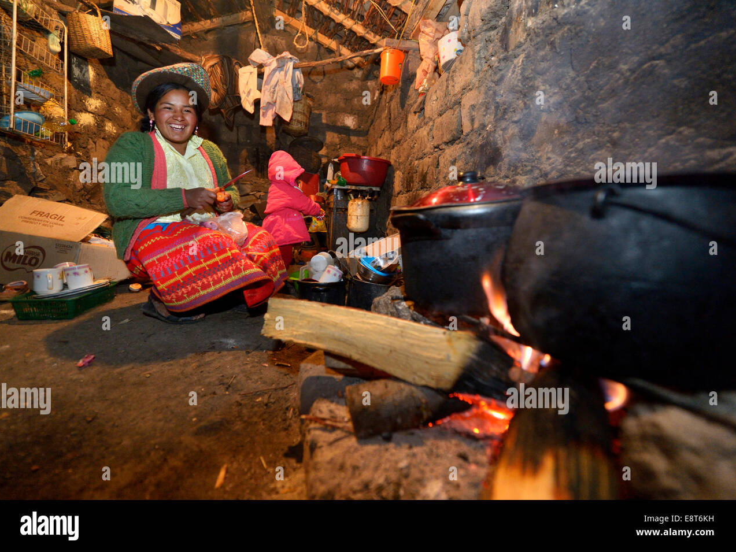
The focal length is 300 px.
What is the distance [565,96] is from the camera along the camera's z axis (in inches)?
62.3

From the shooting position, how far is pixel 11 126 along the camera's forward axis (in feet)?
12.1

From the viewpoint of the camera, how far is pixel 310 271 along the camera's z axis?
3033mm

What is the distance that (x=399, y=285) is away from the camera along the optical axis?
7.57ft

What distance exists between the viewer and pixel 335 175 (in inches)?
228

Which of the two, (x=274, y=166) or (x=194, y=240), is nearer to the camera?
(x=194, y=240)

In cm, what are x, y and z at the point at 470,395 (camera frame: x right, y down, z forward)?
(41, 48, 118)

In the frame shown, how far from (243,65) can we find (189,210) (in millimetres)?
5820

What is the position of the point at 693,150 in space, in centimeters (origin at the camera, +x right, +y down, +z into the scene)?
(119, -46, 109)

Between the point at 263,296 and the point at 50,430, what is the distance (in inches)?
65.1

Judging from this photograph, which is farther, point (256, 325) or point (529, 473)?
point (256, 325)

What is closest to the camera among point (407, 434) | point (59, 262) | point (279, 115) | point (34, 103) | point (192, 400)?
point (407, 434)

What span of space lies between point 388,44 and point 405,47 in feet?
0.77

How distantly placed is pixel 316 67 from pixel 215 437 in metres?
8.09

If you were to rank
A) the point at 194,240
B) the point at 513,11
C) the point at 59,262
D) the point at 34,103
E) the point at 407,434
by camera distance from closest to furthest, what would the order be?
the point at 407,434
the point at 513,11
the point at 194,240
the point at 59,262
the point at 34,103

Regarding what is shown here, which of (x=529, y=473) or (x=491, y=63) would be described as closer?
(x=529, y=473)

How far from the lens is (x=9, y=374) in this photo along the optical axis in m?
1.74

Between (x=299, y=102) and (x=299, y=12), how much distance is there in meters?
2.61

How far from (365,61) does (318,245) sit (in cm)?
467

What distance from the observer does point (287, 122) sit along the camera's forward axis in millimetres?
6690

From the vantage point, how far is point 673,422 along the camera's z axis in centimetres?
78

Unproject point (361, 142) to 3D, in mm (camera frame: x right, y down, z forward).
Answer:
(-165, -3341, 7407)
